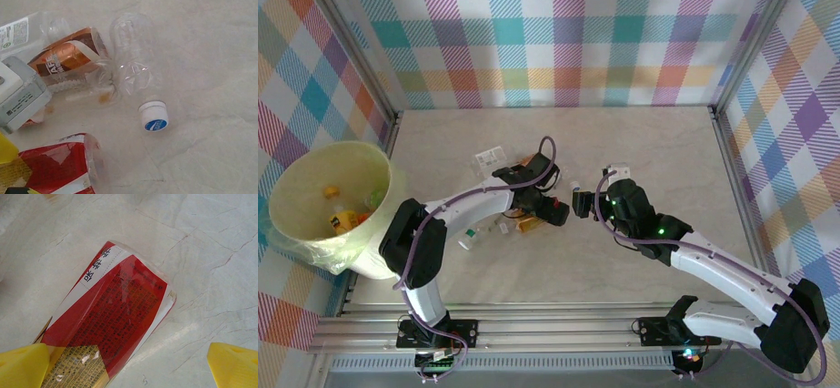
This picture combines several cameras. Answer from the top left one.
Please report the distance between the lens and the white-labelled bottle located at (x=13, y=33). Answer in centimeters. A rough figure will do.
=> Maybe 42 cm.
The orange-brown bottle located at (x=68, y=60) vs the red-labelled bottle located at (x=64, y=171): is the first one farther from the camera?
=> Yes
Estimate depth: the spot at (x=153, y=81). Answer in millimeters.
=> About 300 mm from the camera.
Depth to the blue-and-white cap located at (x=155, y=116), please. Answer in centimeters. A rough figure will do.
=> The depth is 29 cm.
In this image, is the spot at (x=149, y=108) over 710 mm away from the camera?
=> No
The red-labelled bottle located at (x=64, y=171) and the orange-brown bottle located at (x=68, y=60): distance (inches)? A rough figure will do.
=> 6 in
